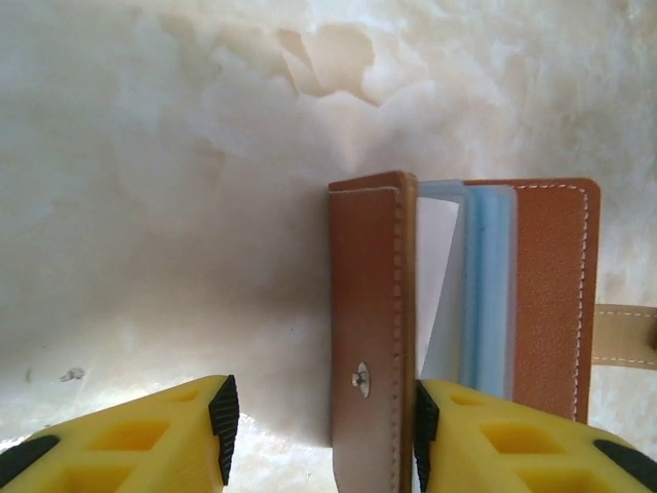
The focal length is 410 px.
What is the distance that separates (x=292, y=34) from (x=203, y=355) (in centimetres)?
10.9

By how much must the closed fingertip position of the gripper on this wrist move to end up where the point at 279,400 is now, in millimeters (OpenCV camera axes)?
(-16, 20, 51)

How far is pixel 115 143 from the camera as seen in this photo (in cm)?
11.0

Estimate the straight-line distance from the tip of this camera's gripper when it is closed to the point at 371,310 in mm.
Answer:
25

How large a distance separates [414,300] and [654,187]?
11.97 inches

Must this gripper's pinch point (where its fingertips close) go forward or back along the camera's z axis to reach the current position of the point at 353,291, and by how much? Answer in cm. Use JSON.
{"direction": "forward", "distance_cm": 2.8}

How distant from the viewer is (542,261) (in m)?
0.12

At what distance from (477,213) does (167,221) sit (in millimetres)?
89

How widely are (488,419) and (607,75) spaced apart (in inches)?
10.20

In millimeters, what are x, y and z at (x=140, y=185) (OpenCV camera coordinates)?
(-52, -18, 114)

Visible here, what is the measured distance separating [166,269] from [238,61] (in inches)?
2.68

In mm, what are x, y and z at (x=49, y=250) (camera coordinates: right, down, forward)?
(-71, 0, 104)

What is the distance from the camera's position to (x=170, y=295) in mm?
122

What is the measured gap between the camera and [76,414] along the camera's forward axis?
111 mm

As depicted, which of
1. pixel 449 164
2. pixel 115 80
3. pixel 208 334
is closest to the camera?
pixel 115 80

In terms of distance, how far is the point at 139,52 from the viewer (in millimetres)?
111

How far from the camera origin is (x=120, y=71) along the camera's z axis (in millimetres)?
109

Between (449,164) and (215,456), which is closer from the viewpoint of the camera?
(215,456)

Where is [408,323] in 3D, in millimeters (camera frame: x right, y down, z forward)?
(18, 16, 86)

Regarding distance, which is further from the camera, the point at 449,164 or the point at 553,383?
the point at 449,164

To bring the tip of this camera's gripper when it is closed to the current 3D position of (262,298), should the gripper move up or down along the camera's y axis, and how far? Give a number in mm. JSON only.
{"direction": "up", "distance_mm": 18}

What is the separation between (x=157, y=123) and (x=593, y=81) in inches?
9.65

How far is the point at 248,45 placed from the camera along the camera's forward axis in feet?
0.41

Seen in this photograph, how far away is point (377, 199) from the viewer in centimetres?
10.0

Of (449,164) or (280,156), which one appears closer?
(280,156)

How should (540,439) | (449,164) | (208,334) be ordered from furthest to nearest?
(449,164)
(208,334)
(540,439)

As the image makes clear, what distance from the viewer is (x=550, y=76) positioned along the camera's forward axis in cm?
21.1
